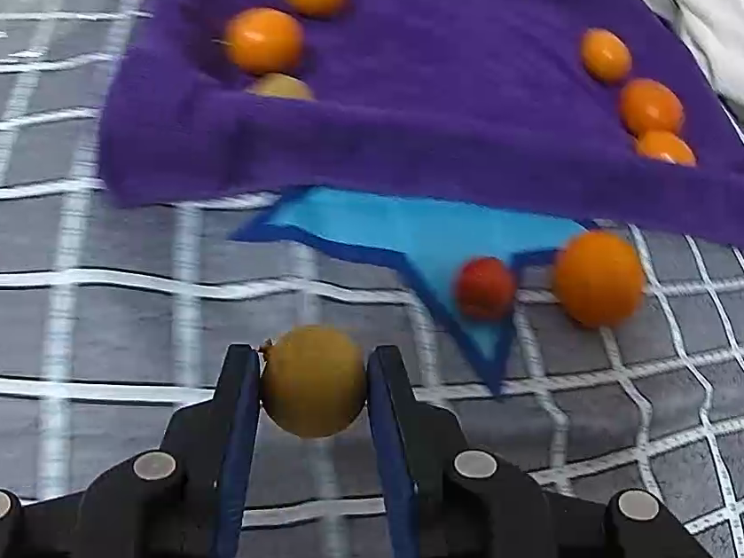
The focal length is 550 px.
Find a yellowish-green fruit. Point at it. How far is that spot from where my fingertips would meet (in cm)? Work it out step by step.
Where the fingertips would meet: at (310, 366), depth ≈ 13.1 cm
Yellowish-green fruit: at (312, 381), depth ≈ 11.0 cm
Ahead = object depth − fingertip depth = 11.0 − 13.1 = -2.1 cm
Right of the fingertips ≈ 0.0 cm
Down from the fingertips ≈ -0.2 cm
Distance = √(ahead² + right² + down²) = √((-2.1)² + 0.0² + (-0.2)²) = 2.1 cm
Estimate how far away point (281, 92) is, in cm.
21.1
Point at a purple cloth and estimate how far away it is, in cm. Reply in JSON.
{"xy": [450, 85], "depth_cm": 27.2}
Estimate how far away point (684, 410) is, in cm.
18.1
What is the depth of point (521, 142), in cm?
20.7
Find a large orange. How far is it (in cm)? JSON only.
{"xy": [598, 278], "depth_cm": 18.8}
